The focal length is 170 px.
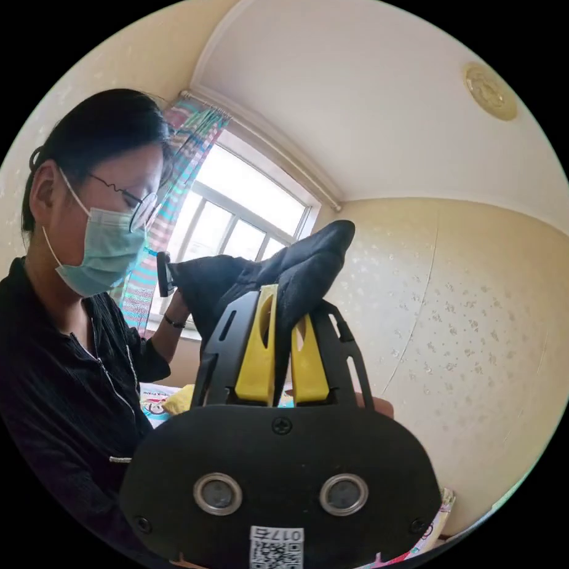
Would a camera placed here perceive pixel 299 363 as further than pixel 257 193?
No

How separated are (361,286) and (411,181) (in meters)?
1.688

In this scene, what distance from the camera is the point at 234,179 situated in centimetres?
220.3

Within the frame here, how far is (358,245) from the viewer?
8.308ft

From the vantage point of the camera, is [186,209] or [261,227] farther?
[261,227]

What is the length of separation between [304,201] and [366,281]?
178.7 cm

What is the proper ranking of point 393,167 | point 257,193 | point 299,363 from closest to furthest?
point 299,363, point 393,167, point 257,193

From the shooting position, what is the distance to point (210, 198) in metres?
2.038

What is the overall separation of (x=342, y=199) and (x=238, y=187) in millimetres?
1953

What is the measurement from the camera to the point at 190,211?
192.6 cm

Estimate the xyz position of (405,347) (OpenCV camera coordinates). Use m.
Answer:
(1.344, 0.672, 1.585)

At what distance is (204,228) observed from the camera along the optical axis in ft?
6.916

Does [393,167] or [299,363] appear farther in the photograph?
[393,167]

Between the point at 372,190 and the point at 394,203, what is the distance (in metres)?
0.430

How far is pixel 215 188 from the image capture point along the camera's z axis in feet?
6.769

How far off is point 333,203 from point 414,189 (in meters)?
1.443

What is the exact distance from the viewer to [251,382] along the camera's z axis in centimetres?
6.1

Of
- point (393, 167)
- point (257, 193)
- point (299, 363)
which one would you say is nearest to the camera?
point (299, 363)

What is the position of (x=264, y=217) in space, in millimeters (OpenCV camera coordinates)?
(-315, -1067, 2644)

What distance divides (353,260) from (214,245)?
6.686 feet

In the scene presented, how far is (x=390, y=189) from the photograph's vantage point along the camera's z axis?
2.197 metres

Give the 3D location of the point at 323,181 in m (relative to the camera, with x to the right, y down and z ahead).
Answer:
(0.694, -1.785, 2.702)

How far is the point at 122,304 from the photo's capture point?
135.2cm
